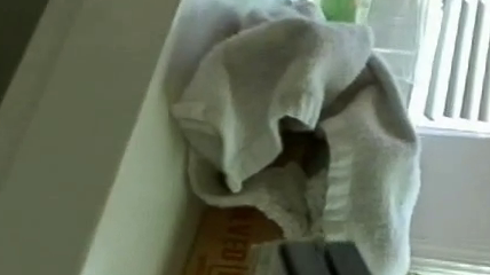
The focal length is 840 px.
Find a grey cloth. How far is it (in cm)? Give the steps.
Position in the image: (292, 77)
Opposite edges: (273, 221), (368, 29)
Size in pixels = sqrt((368 - 273)^2 + (221 - 29)^2) = 214 px
Actual size ≈ 13.1 cm
Distance from the camera = focal length * actual size / size in pixels = 840 * 13.1 / 214 = 51.4 cm
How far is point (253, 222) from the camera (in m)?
0.521
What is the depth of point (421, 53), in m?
0.957
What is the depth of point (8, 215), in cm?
42.0
